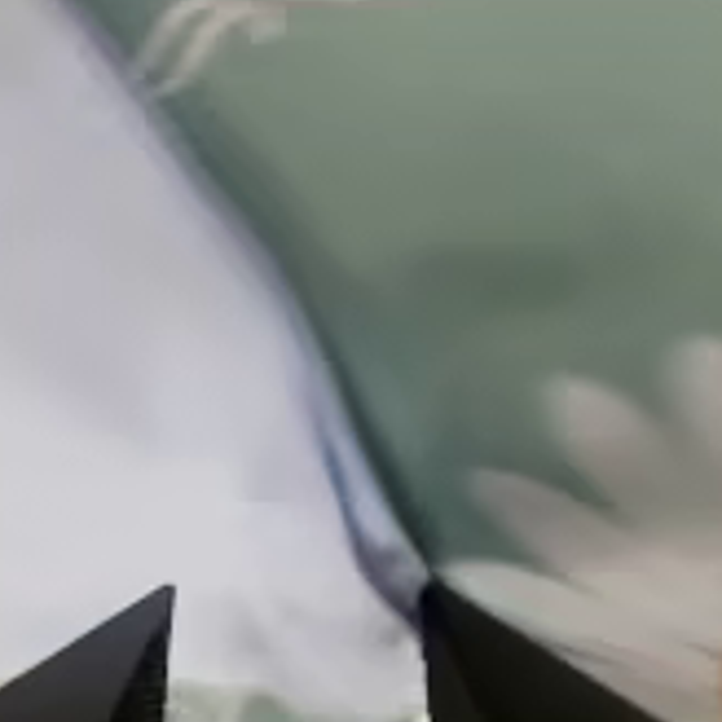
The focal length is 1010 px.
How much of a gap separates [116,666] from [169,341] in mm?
56

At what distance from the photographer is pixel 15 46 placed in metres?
0.151

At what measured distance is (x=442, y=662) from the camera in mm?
177

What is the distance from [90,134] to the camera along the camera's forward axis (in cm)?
15.6

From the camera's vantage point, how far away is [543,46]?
4.81 inches

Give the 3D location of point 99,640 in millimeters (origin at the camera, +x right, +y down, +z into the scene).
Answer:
(-42, 45, 158)

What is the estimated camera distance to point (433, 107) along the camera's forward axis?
131 mm

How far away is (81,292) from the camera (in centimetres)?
17.6

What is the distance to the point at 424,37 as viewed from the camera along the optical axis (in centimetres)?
12.7

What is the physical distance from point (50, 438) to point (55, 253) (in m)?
0.046

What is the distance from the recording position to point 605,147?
126 mm

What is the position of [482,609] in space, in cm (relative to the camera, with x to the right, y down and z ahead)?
(2.1, 4.4, 17.8)

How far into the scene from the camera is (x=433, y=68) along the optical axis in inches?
5.05

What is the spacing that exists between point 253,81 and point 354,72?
0.050 feet

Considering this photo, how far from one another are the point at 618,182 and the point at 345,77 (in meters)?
0.037

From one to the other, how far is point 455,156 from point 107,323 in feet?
0.246

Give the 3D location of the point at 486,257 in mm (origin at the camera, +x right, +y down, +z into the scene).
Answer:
(17, -14, 141)

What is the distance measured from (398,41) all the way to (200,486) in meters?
0.097
